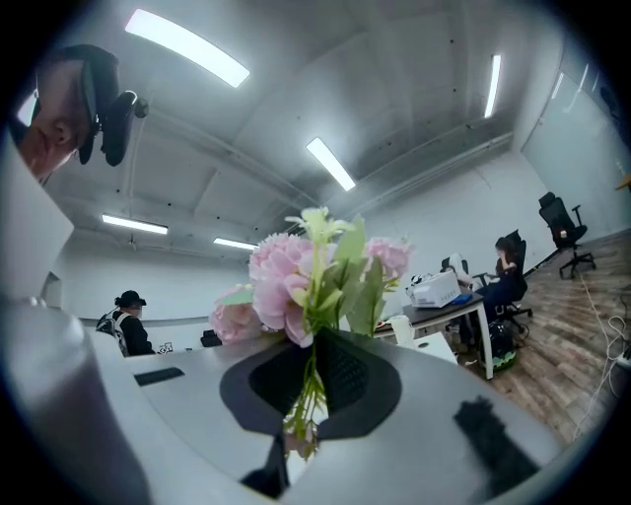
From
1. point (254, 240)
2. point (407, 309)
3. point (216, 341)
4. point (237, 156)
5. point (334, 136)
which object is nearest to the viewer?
point (407, 309)

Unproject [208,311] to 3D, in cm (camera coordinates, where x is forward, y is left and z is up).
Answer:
(321.7, 279.3, -152.9)

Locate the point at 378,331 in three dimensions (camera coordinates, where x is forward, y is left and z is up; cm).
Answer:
(118.9, -55.7, -71.7)

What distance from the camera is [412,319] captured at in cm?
108.0

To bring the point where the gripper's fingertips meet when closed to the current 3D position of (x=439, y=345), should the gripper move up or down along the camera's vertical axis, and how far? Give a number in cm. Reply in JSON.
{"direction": "down", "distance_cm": 38.0}

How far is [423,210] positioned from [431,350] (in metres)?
3.231

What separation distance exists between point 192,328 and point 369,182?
5590mm

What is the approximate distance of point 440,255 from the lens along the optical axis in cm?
251.0

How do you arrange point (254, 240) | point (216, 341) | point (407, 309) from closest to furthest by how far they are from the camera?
1. point (407, 309)
2. point (216, 341)
3. point (254, 240)

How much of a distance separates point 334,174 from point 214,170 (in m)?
2.021

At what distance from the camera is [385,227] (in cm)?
325.5

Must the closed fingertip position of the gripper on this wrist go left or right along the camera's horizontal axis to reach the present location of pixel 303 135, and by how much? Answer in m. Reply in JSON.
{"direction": "left", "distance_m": 0.213}

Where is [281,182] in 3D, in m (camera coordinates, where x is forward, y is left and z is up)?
(2.777, 0.695, 1.390)

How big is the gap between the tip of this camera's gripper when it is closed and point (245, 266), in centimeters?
518.8

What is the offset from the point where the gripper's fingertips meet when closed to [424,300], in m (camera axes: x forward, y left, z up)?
(1.036, -0.990, -0.384)

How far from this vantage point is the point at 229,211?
116.52 inches

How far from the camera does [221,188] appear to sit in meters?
2.394

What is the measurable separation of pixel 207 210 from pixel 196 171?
95.7cm

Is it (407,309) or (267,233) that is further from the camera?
(267,233)

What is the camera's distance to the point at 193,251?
3249mm

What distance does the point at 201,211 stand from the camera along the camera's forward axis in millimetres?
2637

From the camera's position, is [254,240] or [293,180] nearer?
[293,180]

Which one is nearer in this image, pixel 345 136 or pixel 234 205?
pixel 345 136

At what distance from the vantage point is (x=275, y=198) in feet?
10.171

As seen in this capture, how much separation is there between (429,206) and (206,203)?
4.696 m

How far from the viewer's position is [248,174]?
225.2cm

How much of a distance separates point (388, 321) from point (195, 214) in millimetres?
3765
